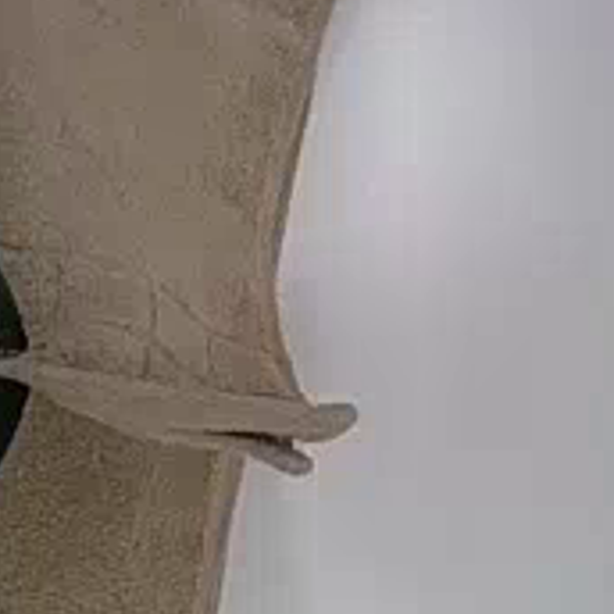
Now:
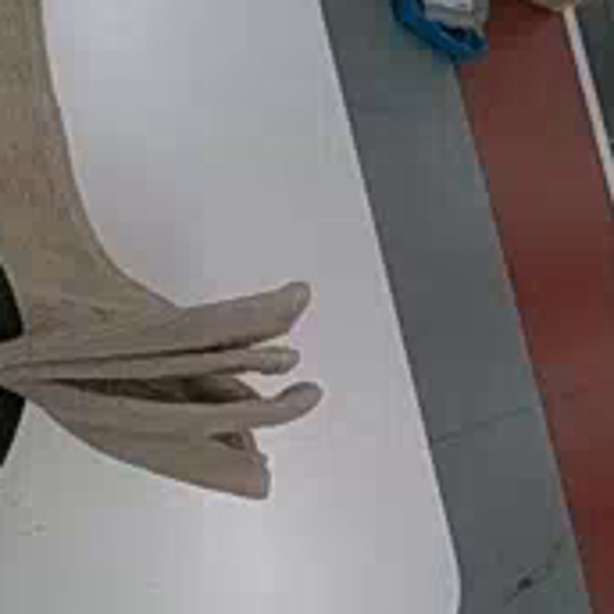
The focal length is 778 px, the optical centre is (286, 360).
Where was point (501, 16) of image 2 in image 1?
out of view
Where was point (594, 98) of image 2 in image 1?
out of view
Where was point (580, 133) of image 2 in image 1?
out of view
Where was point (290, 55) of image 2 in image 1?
out of view
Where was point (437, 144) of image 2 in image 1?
out of view
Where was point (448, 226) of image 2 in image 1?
out of view
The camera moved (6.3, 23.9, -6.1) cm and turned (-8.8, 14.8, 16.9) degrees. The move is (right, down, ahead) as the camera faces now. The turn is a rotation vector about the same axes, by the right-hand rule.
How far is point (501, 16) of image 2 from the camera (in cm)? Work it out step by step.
In image 1: out of view, so can't triangulate
Depth: about 253.2 cm
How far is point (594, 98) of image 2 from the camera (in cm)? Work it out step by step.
In image 1: out of view, so can't triangulate
Depth: about 291.2 cm
